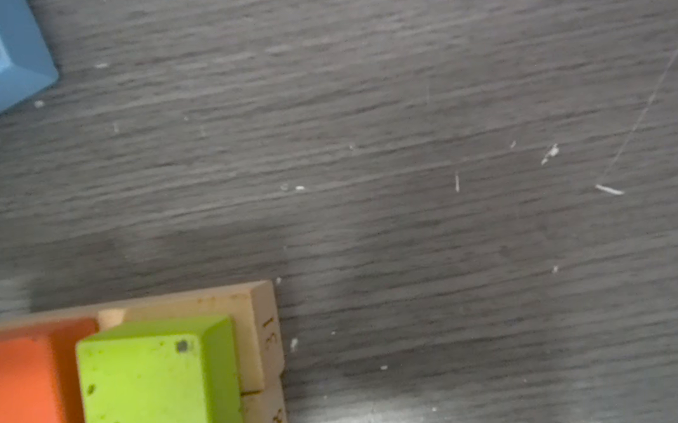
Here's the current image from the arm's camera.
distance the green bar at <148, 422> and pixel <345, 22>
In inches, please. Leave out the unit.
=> 4.0
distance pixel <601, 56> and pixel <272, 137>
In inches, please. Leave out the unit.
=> 3.5
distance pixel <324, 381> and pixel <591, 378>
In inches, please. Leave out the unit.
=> 2.9
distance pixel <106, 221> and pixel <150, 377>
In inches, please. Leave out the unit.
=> 2.1
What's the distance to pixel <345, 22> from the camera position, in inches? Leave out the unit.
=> 4.6
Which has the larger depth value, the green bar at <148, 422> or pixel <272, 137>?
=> pixel <272, 137>
